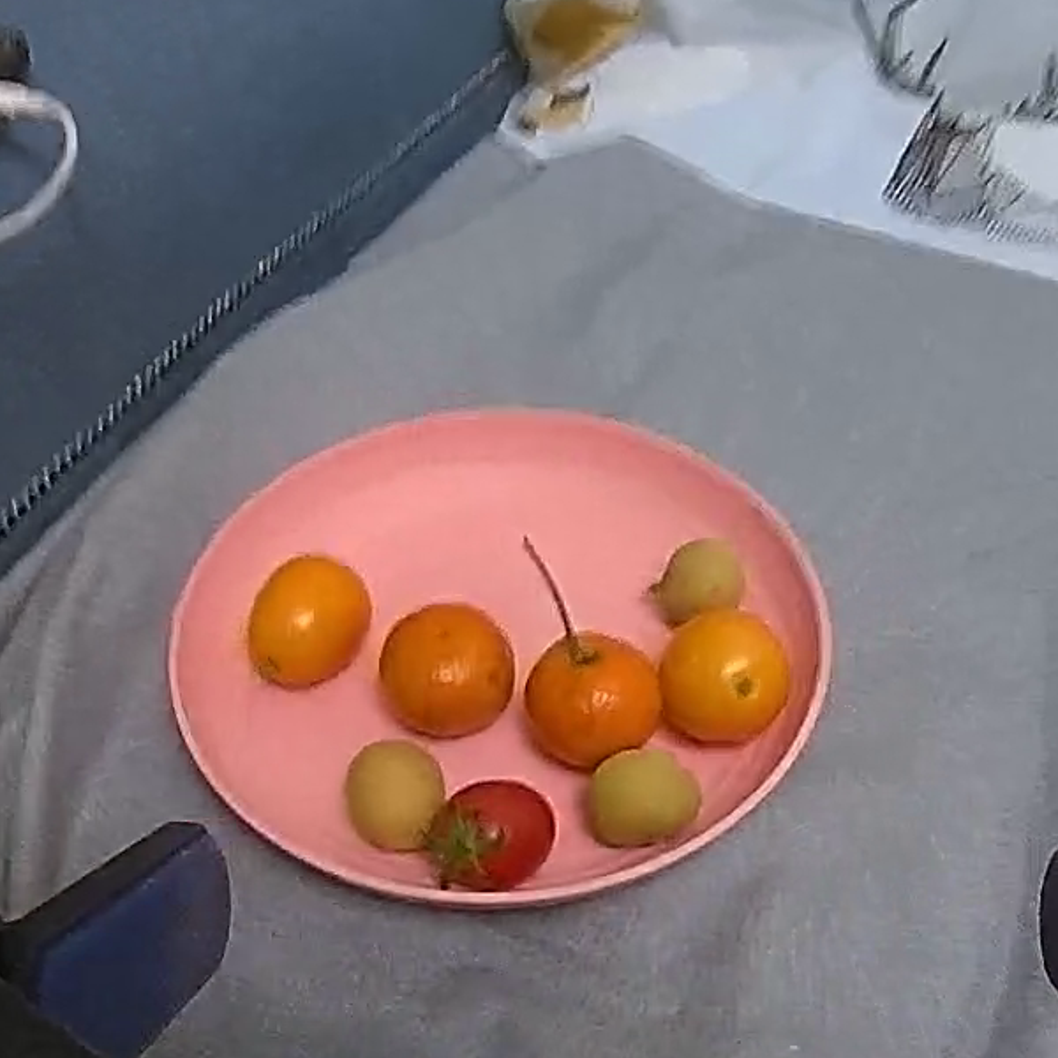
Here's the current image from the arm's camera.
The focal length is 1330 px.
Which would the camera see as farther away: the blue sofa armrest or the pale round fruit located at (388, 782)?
The blue sofa armrest
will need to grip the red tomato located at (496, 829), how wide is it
3.4 cm
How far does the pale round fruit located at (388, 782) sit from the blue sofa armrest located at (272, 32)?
32.9 cm
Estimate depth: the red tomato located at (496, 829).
33.7 cm
